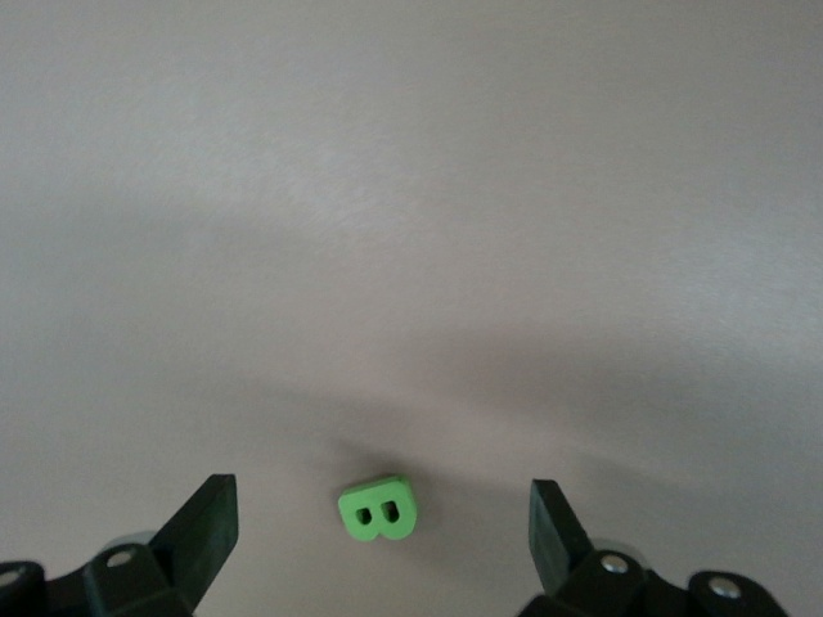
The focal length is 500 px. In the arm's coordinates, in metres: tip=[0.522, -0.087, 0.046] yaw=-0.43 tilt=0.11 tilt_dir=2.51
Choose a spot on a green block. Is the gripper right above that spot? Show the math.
Green block: at (376, 508)
Going straight down, the gripper lands at: (405, 448)
Offset right in the picture: about -0.013 m
Offset up in the picture: about -0.025 m
Picture right, in the arm's axes = (cos(yaw), sin(yaw)) = (cos(-0.43), sin(-0.43)) = (0.909, -0.417)
Picture up, in the arm's axes = (-sin(yaw), cos(yaw)) = (0.417, 0.909)
Move = offset right * picture right + offset up * picture up = -0.013 * (0.909, -0.417) + (-0.025) * (0.417, 0.909) = (-0.022, -0.017) m
New position = tip + move = (0.522, -0.087) + (-0.022, -0.017) = (0.500, -0.104) m
Distance to move = sqrt((-0.022)^2 + (-0.017)^2) = 0.028 m
Lined up (within 0.02 m)? 0.028 >= 0.02, so no
